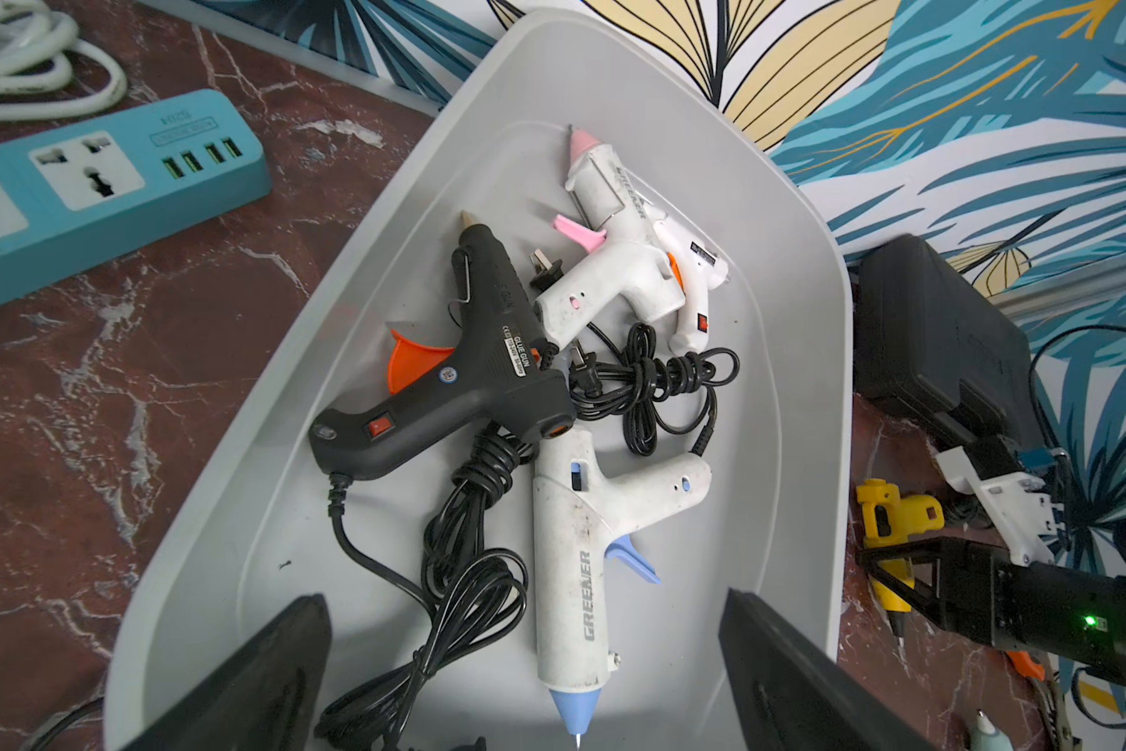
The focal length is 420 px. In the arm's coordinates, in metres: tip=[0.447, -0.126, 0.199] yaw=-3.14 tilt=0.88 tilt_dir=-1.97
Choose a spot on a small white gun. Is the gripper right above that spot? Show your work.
Small white gun: at (695, 286)
Spot straight below the gripper: (397, 558)
Gap right in the picture ≈ 0.230 m
Gap up in the picture ≈ 0.203 m
Picture right, in the arm's axes = (cos(yaw), sin(yaw)) = (cos(-3.14), sin(-3.14)) = (-1.000, -0.002)
Picture up, in the arm's axes = (-sin(yaw), cos(yaw)) = (0.002, -1.000)
Move = gap right × picture right + gap up × picture up = 0.230 × (-1.000, -0.002) + 0.203 × (0.002, -1.000) = (-0.230, -0.203) m
Target = tip + move = (0.447, -0.126) + (-0.230, -0.203) = (0.217, -0.329) m
Length of the move = √((-0.230)² + (-0.203)²) = 0.307 m
Lined up (within 0.02 m)? 0.307 ≥ 0.02, so no
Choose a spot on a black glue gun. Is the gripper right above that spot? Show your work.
Black glue gun: at (484, 365)
Spot straight below the gripper: (397, 558)
Gap right in the picture ≈ 0.031 m
Gap up in the picture ≈ 0.098 m
Picture right, in the arm's axes = (cos(yaw), sin(yaw)) = (cos(-3.14), sin(-3.14)) = (-1.000, -0.002)
Picture up, in the arm's axes = (-sin(yaw), cos(yaw)) = (0.002, -1.000)
Move = gap right × picture right + gap up × picture up = 0.031 × (-1.000, -0.002) + 0.098 × (0.002, -1.000) = (-0.031, -0.098) m
Target = tip + move = (0.447, -0.126) + (-0.031, -0.098) = (0.416, -0.224) m
Length of the move = √((-0.031)² + (-0.098)²) = 0.103 m
Lined up (within 0.02 m)? 0.103 ≥ 0.02, so no
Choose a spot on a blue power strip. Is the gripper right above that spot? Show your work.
Blue power strip: at (87, 196)
Spot straight below the gripper: (397, 558)
Gap right in the picture ≈ -0.168 m
Gap up in the picture ≈ 0.162 m
Picture right, in the arm's axes = (cos(yaw), sin(yaw)) = (cos(-3.14), sin(-3.14)) = (-1.000, -0.002)
Picture up, in the arm's axes = (-sin(yaw), cos(yaw)) = (0.002, -1.000)
Move = gap right × picture right + gap up × picture up = -0.168 × (-1.000, -0.002) + 0.162 × (0.002, -1.000) = (0.168, -0.162) m
Target = tip + move = (0.447, -0.126) + (0.168, -0.162) = (0.615, -0.288) m
Length of the move = √(0.168² + (-0.162)²) = 0.233 m
Lined up (within 0.02 m)? 0.233 ≥ 0.02, so no
